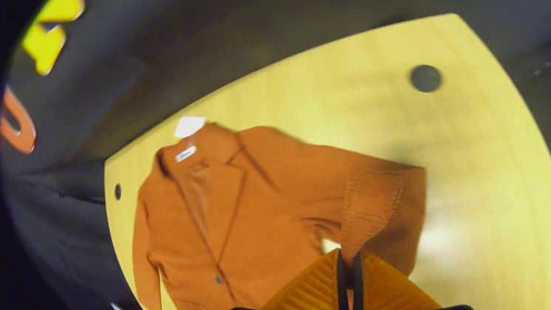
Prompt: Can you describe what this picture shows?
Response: A rust-orange garment with a collar is spread out on a light wooden table, with orange gripper fingers reaching in from the bottom edge.

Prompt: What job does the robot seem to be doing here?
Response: Handling or folding clothing

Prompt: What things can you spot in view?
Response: A jacket, a wooden table, gripper fingers, yellow and orange objects

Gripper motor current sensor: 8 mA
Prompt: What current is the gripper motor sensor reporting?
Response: 8 mA

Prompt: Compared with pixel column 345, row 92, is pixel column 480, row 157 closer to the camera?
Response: Yep.

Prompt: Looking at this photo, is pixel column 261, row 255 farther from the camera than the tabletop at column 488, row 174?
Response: Yep.

